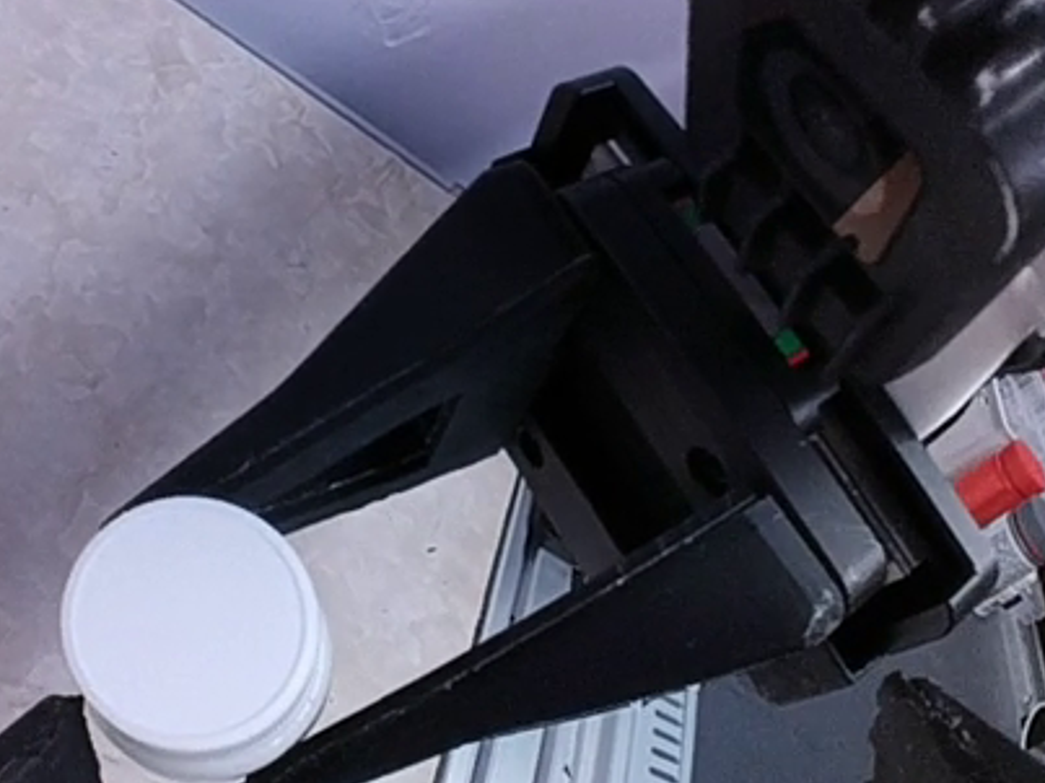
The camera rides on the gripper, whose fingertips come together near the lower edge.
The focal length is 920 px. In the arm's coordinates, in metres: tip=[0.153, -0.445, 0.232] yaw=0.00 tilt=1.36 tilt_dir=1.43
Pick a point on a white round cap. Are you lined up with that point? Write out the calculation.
White round cap: pixel (198, 657)
Going straight down, the gripper lands at: (462, 762)
Error right in the image ≈ -0.034 m
Error up in the image ≈ 0.003 m
Image right, in the arm's axes = (cos(yaw), sin(yaw)) = (cos(0.00), sin(0.00)) = (1.000, 0.000)
Image up, in the arm's axes = (-sin(yaw), cos(yaw)) = (0.000, 1.000)
Move = error right × image right + error up × image up = -0.034 × (1.000, 0.000) + 0.003 × (0.000, 1.000) = (-0.034, 0.003) m
New position = tip + move = (0.153, -0.445) + (-0.034, 0.003) = (0.119, -0.442) m
Length of the move = √((-0.034)² + 0.003²) = 0.034 m
Lined up (within 0.02 m)? 0.034 ≥ 0.02, so no
